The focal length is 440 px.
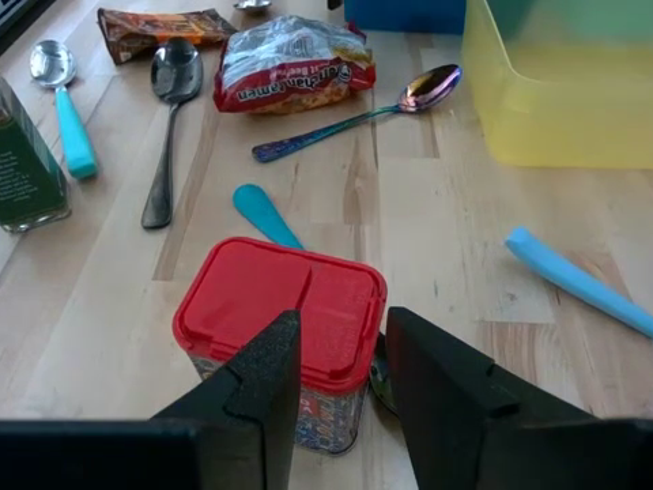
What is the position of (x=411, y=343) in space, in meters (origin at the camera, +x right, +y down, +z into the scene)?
(0.016, 0.019, 0.087)

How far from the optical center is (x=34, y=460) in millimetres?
35

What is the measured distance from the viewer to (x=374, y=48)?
41.1 centimetres

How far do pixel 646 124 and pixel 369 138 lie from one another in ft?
0.556

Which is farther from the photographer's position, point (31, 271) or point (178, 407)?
point (31, 271)

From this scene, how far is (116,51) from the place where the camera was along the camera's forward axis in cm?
38.5

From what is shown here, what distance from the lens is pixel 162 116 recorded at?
34.7 centimetres

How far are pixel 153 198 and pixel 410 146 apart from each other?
183 millimetres

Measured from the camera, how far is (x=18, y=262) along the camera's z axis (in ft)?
0.833

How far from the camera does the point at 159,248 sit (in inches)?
10.28

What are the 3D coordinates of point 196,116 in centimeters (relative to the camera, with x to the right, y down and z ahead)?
(-10.4, -10.2, 34.6)

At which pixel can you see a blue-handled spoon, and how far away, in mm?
(585, 294), 232 mm

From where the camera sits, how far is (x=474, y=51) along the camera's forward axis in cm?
35.0

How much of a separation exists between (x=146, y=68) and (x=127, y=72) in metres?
0.017

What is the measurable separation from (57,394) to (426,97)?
30.7 cm

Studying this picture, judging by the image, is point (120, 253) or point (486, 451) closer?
point (486, 451)

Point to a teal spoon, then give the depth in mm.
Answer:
[70,123], 320 mm

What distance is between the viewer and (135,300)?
238 millimetres

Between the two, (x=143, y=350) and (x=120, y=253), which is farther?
(x=120, y=253)
